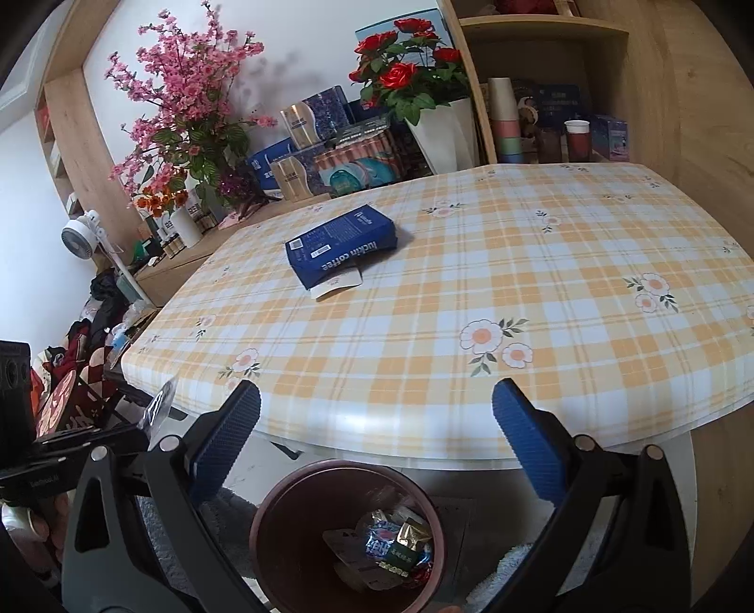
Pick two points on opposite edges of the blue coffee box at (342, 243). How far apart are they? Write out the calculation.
Physical size ≈ 14.8 cm
Edges: (292, 267), (391, 220)
Size in the image = √((391 − 292)² + (267 − 220)²) = 110 px
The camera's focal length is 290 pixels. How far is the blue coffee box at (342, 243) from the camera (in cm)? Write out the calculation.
Distance from the camera = focal length × physical size ÷ size in the image = 290 × 14.8 ÷ 110 = 39.0 cm
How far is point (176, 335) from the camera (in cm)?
44.8
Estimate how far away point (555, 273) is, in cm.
26.8
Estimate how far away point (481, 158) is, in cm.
63.5
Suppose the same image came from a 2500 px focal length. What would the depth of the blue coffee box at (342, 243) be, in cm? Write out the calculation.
Distance from the camera = focal length × physical size ÷ size in the image = 2500 × 14.8 ÷ 110 = 336.4 cm
